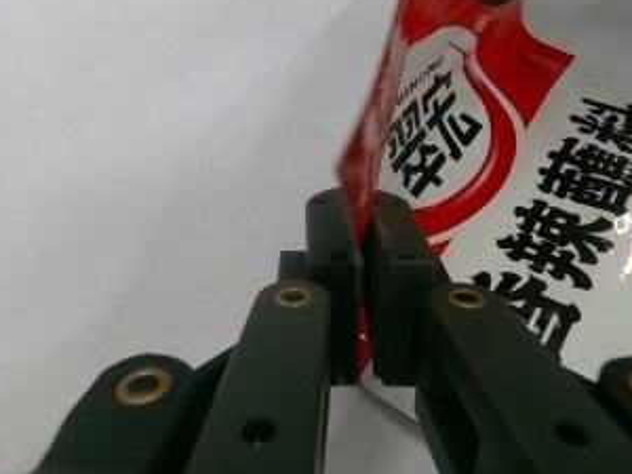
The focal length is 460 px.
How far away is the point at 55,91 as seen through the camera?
0.168 m

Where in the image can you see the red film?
[548,186]

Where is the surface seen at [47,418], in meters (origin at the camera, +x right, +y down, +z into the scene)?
(-0.066, 0.045, 0.112)

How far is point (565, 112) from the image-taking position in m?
0.155

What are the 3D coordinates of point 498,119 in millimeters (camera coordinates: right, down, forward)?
(61, -40, 152)

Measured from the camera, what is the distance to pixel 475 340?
65 mm

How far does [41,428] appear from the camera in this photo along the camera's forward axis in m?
0.111

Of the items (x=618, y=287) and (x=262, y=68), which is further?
(x=262, y=68)

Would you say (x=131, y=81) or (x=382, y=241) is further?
(x=131, y=81)

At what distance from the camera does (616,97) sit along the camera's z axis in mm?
158

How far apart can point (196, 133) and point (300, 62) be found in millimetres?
51

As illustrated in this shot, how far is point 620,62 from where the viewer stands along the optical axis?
179 mm

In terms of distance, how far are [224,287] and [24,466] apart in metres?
0.063

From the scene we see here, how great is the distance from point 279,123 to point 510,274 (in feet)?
0.302

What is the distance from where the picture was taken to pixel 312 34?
0.612ft

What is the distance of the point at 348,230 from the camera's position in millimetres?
94

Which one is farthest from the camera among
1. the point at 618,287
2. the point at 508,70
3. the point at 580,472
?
the point at 508,70

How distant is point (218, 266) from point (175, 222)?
0.021 metres
